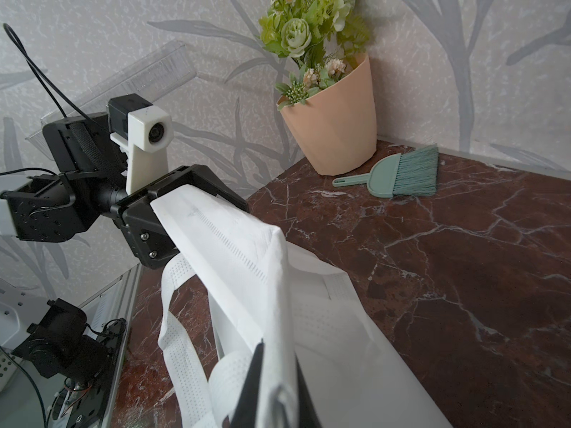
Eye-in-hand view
What depth does the camera see the surface at (413, 299) at in m?

0.299 meters

For this image, determine the depth of the surface at (246, 361). [m]

0.101 meters

How far apart, point to point, are the surface at (251, 285) and the surface at (11, 297) in m?

0.480 meters

Say which is more distant from the camera: the surface at (112, 106) or the surface at (373, 297).

the surface at (373, 297)

From the camera's point of view, how much farther is the surface at (11, 297) than the surface at (251, 285) in m?

0.237 meters

Estimate the camera's range to the surface at (75, 210). [m]

0.233 meters

